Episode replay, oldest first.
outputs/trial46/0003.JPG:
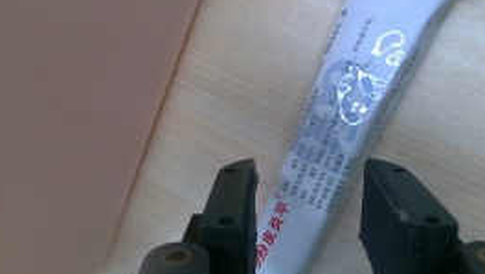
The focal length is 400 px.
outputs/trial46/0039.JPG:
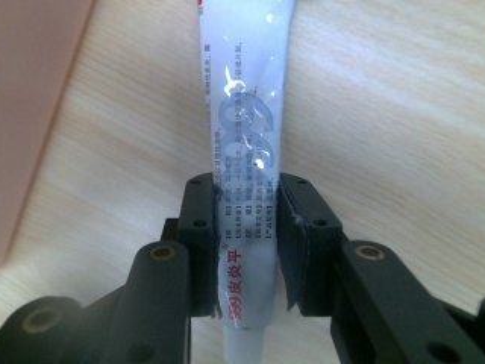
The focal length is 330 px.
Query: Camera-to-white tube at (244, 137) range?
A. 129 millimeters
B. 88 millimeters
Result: B
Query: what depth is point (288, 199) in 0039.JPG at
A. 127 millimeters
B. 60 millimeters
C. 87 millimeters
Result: C
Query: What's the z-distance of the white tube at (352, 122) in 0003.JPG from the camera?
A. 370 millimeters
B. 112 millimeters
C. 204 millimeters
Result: B
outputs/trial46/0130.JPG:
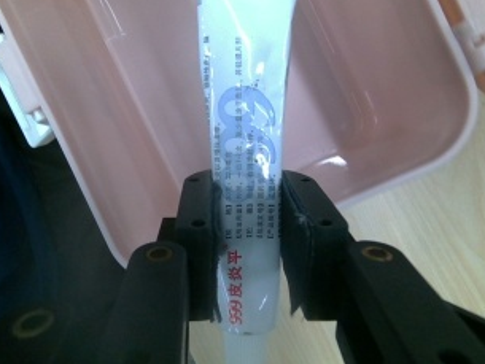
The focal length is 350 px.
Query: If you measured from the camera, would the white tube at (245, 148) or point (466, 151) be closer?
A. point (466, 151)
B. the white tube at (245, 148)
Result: B
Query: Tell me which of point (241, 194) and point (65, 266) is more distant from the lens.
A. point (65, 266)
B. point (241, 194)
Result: A
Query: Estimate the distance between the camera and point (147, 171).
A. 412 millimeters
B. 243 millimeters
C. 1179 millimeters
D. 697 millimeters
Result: B
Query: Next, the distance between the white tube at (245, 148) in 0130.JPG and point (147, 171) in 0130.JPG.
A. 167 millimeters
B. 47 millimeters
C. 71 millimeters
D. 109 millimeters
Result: A
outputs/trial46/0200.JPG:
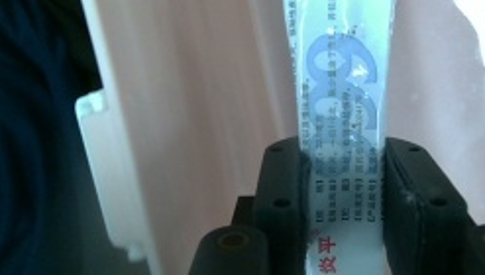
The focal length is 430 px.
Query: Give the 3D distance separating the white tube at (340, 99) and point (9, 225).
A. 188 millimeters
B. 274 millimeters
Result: B
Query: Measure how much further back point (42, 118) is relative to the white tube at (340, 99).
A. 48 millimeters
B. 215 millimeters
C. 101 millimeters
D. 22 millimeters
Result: B
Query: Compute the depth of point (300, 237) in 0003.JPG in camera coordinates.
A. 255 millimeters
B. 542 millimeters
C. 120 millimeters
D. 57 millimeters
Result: C
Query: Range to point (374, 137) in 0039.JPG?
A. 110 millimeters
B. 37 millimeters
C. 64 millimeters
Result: A
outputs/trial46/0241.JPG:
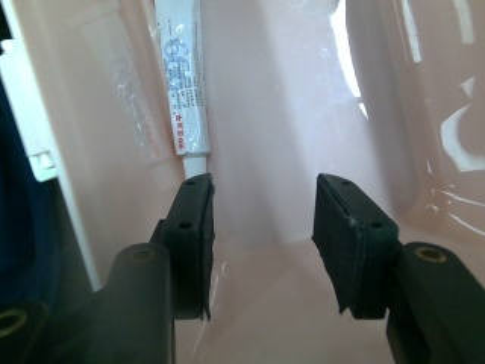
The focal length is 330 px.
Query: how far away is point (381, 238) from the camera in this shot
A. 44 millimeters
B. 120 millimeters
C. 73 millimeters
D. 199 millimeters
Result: C
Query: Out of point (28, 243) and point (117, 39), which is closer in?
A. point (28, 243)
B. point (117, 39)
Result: B
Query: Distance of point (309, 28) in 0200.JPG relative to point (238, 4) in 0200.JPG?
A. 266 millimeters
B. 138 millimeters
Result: B
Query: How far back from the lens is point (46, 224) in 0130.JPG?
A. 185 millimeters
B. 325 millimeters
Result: B
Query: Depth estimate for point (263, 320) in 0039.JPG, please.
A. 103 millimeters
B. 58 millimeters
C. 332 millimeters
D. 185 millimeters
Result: A
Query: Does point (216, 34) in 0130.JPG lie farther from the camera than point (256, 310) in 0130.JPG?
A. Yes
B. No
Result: B
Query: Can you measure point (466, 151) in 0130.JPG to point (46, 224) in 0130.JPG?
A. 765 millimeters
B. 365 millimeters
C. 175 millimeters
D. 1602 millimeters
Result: B
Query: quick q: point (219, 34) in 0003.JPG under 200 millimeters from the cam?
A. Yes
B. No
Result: A
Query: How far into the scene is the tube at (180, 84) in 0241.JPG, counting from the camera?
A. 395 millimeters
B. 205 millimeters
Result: B
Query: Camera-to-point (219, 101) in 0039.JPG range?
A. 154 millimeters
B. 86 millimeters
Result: B
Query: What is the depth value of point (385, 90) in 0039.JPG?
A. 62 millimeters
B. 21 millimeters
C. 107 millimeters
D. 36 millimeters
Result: C
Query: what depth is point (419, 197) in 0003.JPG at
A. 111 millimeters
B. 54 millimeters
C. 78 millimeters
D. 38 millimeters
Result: C
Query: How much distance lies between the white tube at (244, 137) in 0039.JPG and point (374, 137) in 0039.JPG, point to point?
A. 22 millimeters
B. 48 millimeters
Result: B
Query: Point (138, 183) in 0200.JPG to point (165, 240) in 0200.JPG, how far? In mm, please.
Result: 16 millimeters
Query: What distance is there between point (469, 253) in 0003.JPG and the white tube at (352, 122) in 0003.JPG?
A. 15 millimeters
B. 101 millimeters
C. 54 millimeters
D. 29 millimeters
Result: C
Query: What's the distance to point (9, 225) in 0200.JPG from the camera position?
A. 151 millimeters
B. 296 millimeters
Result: B
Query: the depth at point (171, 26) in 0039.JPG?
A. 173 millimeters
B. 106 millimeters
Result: B
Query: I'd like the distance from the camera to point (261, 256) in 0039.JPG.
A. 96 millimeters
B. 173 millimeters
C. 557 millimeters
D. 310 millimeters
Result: A
